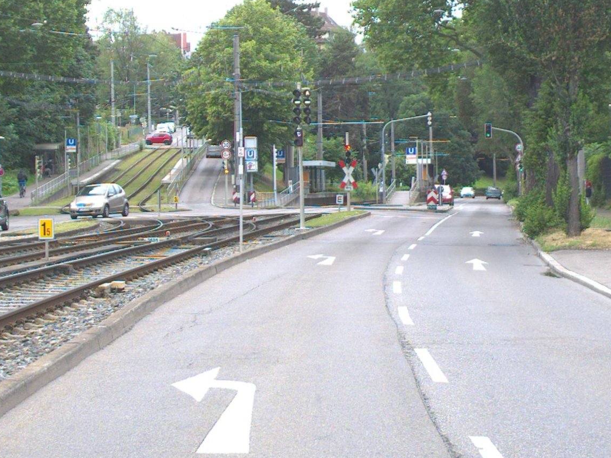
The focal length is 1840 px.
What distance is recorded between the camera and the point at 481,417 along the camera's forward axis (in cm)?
1193

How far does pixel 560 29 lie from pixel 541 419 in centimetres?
3199

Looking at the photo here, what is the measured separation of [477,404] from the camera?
41.9 feet

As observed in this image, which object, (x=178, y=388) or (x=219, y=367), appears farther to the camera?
(x=219, y=367)

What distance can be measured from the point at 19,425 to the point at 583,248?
1217 inches

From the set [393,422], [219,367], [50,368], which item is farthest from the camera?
[219,367]

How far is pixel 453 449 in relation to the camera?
10694 mm

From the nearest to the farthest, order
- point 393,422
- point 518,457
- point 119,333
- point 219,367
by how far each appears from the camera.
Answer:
point 518,457 → point 393,422 → point 219,367 → point 119,333

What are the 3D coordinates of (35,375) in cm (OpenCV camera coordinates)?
(-197, 106, 1339)

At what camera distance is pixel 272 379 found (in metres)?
14.2

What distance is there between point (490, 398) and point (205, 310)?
876 centimetres

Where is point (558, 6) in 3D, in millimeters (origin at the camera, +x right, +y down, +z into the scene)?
(5760, -5055, 41932)

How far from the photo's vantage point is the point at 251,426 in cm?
1139

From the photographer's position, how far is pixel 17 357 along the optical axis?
15379mm

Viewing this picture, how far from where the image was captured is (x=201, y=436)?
10.9 meters

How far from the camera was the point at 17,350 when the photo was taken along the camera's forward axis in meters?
16.1

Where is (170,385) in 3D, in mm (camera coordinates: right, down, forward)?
(-1015, 1167, 13791)

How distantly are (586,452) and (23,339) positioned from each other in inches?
334

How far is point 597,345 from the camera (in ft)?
59.8

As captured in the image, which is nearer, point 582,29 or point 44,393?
point 44,393

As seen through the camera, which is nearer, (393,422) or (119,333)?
(393,422)

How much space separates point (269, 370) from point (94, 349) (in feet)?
5.47

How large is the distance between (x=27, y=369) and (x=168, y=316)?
6.60 metres
